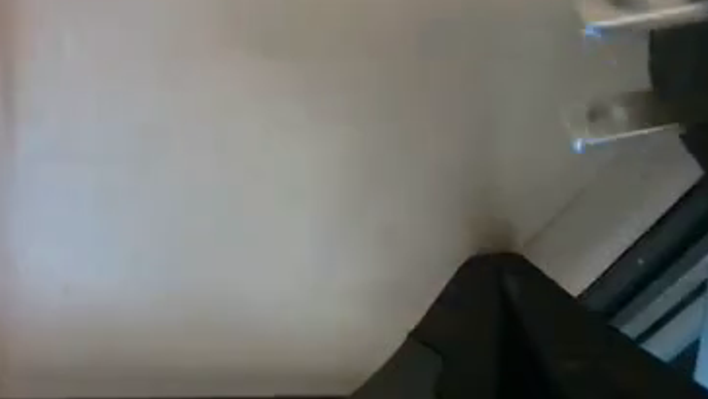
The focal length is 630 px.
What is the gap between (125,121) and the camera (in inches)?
3.77

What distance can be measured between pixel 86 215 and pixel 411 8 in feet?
0.194

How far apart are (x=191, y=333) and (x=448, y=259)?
1.85 inches

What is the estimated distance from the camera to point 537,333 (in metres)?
0.073

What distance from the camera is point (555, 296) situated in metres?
0.083

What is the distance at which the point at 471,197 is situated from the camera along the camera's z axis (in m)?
0.105

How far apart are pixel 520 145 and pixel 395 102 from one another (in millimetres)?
22

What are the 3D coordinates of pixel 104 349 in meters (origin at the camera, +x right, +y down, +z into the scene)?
(-0.043, 0.026, 0.118)

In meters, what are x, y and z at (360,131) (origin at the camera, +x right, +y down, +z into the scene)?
(0.001, -0.011, 0.099)

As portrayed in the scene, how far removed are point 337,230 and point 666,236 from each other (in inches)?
2.39

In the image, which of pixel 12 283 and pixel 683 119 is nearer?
pixel 683 119

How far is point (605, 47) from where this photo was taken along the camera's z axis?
0.094 meters

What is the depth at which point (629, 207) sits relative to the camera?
0.108 m

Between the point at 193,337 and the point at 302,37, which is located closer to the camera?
the point at 302,37

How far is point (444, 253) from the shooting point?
0.111 meters

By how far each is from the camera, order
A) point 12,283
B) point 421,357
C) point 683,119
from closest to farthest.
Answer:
1. point 421,357
2. point 683,119
3. point 12,283

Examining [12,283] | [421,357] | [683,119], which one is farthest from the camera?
[12,283]

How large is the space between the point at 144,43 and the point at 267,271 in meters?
0.042

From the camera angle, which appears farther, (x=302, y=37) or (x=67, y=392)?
(x=67, y=392)

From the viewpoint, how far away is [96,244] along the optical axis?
0.106 metres

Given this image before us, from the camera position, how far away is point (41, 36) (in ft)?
0.292

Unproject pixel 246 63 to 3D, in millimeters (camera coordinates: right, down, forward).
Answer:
(-15, -20, 92)

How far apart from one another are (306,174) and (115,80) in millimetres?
30
